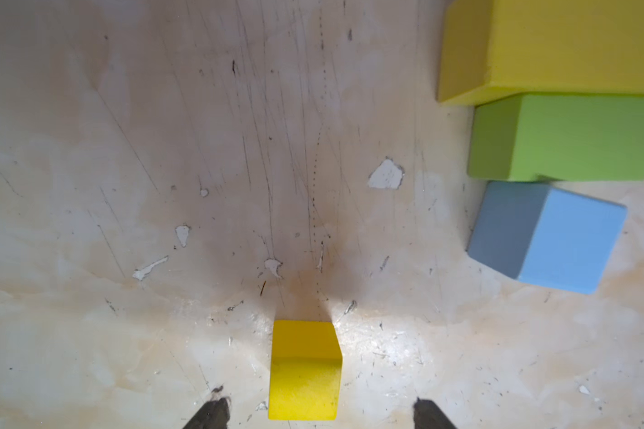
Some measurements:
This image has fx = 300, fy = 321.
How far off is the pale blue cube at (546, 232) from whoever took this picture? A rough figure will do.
10 centimetres.
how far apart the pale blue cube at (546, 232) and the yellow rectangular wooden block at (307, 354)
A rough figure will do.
9 centimetres.
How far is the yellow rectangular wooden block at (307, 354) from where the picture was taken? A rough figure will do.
11 centimetres.
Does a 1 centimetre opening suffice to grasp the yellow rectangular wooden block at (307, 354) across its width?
No.
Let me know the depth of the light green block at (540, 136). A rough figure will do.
10 centimetres.
